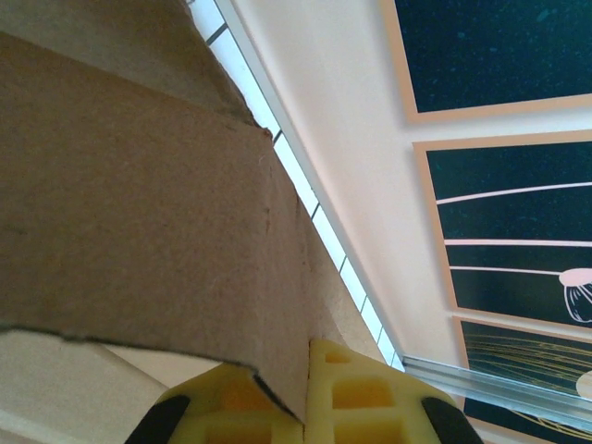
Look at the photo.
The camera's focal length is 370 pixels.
1. What is the distance between the camera and the sheet at x=139, y=213, in inches? Round it.
2 in
2. Guess how far the spot at x=383, y=243 is from the lens. Measure in inches. Round it.
19 in
3. Estimate the camera's range to the spot at x=292, y=31. Measure in inches. Round it.
12 in
4. Find the depth of the spot at x=520, y=105. Measure in inches. Round it.
11 in
